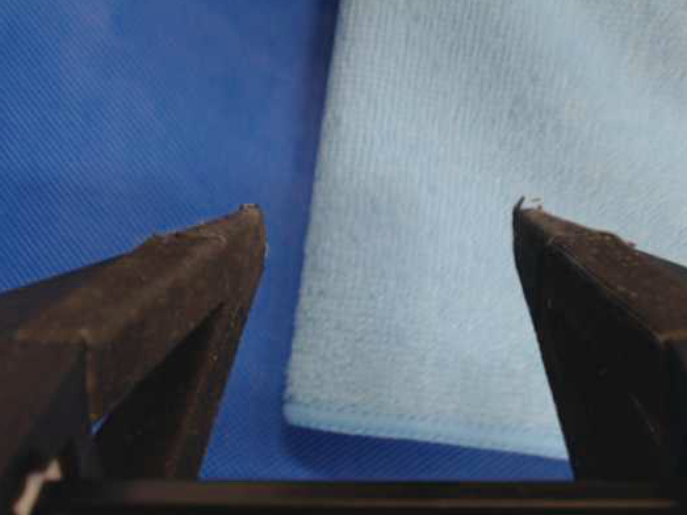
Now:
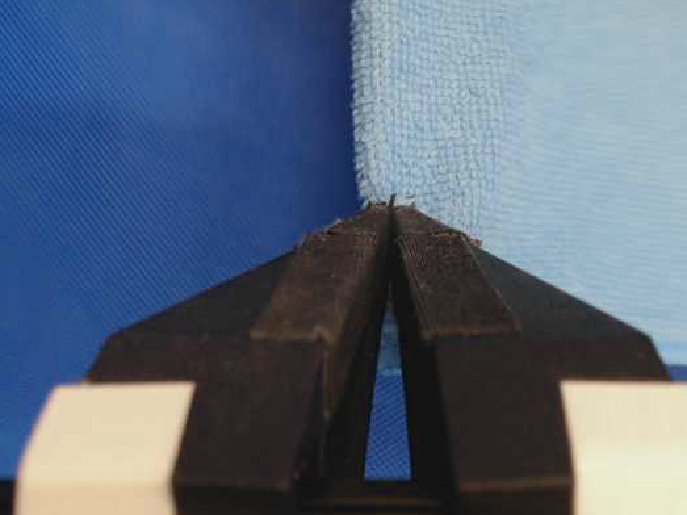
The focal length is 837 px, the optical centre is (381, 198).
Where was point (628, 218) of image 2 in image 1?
hidden
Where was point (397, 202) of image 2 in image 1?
moved
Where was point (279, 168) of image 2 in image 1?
hidden
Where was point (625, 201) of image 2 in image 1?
hidden
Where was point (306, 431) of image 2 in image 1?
on the gripper
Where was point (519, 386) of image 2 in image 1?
on the gripper
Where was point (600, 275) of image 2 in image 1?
hidden
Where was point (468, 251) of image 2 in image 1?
on the gripper
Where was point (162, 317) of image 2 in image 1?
on the gripper
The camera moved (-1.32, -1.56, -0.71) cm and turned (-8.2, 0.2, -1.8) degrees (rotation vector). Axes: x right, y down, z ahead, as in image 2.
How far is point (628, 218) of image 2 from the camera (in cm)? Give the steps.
Match in image 1: hidden, so can't triangulate
Depth by eye ≈ 19.8 cm
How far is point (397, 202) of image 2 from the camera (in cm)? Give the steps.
Match in image 1: it moved, so can't triangulate
Depth by eye ≈ 17.3 cm
